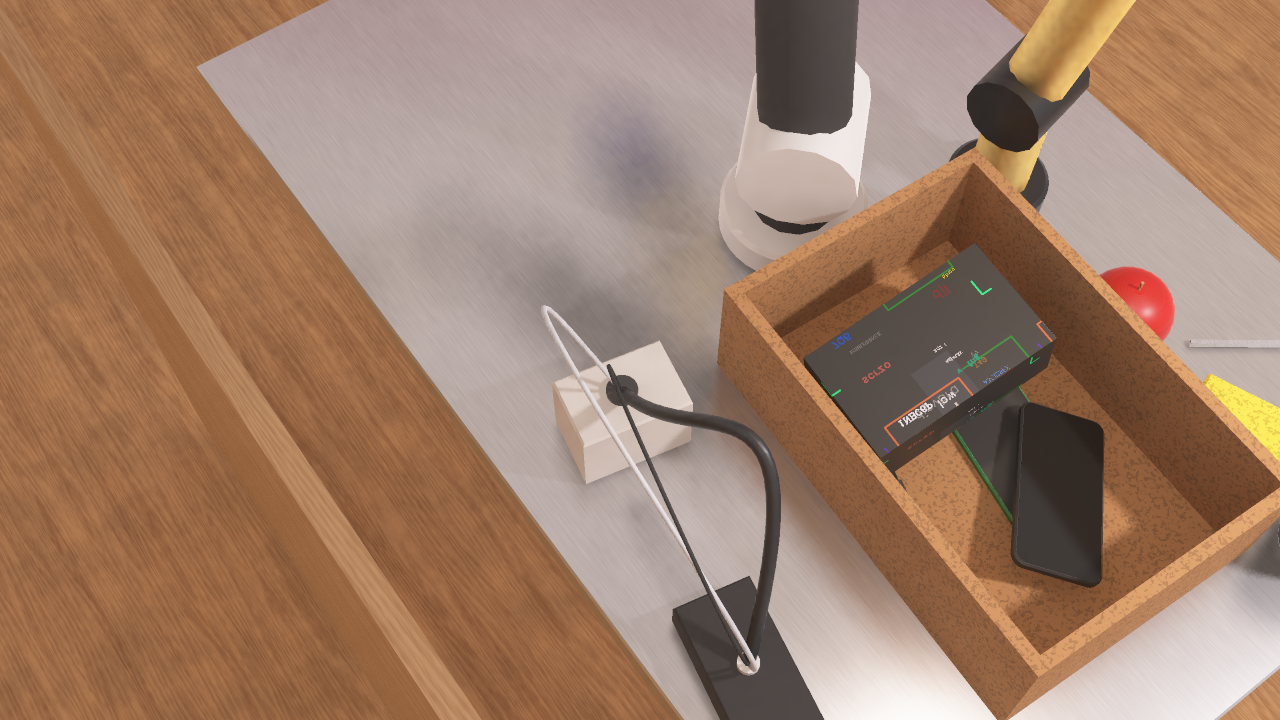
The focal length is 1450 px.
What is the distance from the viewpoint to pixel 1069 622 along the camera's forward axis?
114.7cm

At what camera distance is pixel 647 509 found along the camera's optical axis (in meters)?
1.20

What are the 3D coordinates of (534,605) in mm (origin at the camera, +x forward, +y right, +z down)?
(1811, -132, 306)

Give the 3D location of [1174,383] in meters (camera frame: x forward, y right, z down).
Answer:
(1.133, 0.417, 0.018)

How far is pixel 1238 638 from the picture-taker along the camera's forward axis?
1.14 m

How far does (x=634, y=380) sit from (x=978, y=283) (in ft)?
0.94

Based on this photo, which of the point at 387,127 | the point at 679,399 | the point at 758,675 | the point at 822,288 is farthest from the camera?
the point at 387,127

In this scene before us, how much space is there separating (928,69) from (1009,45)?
0.09m

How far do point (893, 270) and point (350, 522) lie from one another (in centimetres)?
87.0

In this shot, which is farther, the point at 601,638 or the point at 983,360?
the point at 601,638

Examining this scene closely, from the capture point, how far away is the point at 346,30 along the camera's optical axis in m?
1.46

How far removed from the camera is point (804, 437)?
46.08 inches

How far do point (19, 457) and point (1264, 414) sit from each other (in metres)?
1.51

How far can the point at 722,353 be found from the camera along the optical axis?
124.2 cm

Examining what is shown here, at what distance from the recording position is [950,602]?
42.37 inches

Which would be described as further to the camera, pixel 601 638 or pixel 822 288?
pixel 601 638

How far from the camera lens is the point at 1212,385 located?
1.22 m
